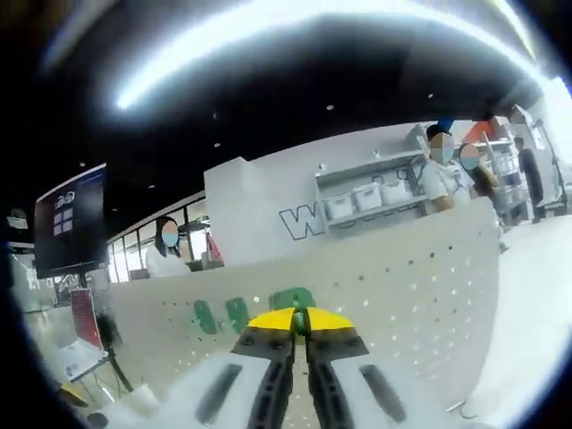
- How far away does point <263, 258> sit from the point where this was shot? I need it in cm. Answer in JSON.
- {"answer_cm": 262}
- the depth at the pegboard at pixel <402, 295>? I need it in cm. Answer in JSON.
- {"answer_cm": 15}
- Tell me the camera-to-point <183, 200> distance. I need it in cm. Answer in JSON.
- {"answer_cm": 365}
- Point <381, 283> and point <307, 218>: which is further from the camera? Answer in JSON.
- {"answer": "point <307, 218>"}
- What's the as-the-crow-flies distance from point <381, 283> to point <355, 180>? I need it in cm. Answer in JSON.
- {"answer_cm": 255}
